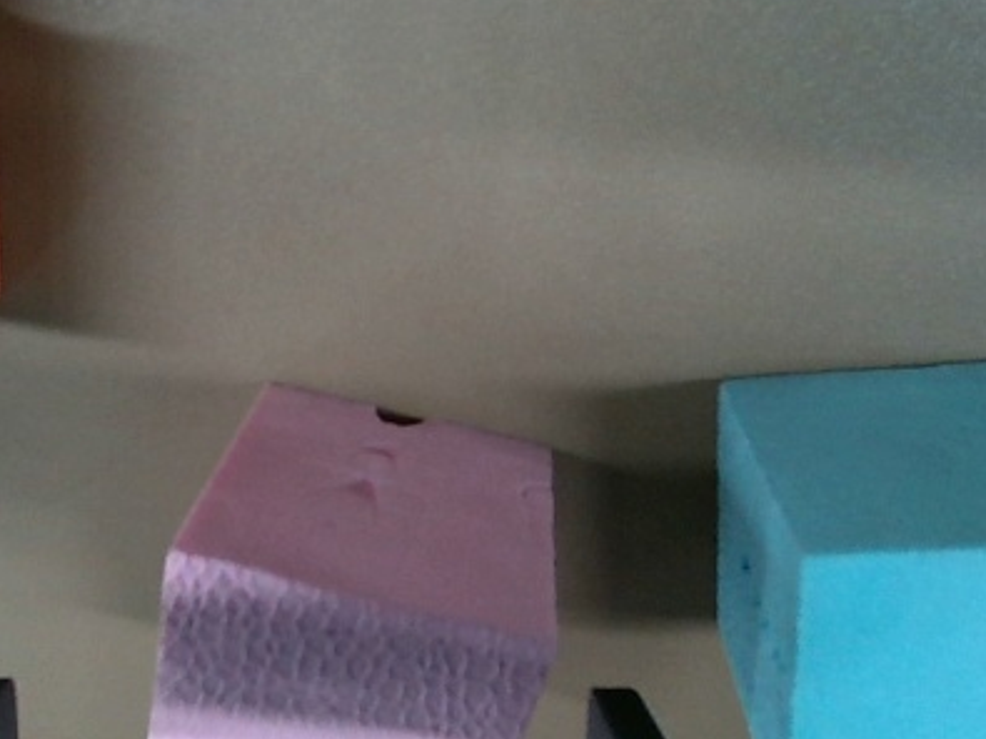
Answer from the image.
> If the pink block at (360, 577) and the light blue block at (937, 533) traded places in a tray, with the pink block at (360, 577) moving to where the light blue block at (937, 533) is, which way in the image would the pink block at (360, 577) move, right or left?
right
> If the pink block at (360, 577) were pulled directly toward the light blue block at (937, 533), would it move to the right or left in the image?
right
